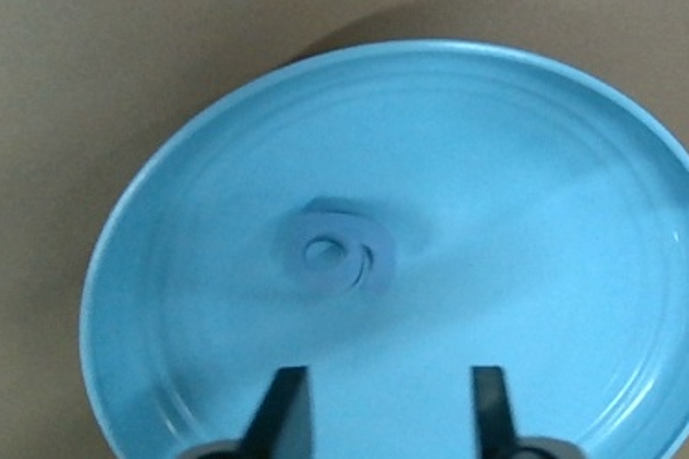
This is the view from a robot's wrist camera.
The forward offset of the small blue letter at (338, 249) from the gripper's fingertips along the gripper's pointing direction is 5.9 cm.
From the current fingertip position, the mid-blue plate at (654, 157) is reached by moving 7.5 cm to the right, 4.9 cm up and 5.1 cm forward.
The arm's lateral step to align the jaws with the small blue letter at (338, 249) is 1.9 cm to the left.
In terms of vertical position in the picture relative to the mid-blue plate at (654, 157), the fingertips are further down.
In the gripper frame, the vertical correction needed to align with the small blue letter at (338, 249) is 2.0 cm up.
